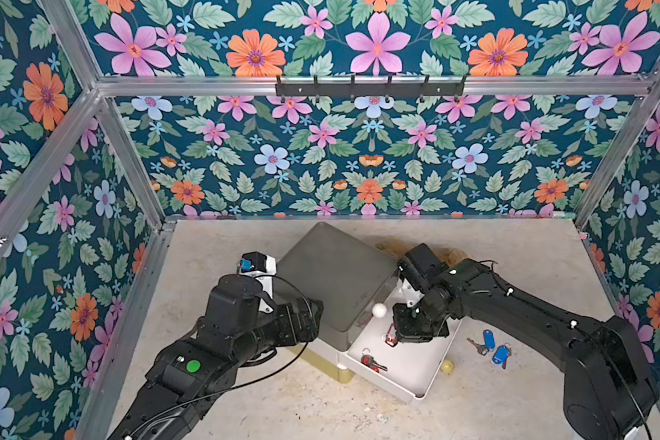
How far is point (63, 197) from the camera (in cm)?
88.3
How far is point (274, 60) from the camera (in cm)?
92.5
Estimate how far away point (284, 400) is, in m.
0.909
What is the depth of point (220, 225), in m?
1.228
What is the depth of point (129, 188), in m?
1.146
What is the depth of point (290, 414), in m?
0.891
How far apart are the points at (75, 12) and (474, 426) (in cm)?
111.7
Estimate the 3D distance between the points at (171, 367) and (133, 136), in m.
0.764
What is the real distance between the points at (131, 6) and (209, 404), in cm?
76.3
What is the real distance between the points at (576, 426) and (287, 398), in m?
0.561
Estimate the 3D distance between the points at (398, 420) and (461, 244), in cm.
53.9
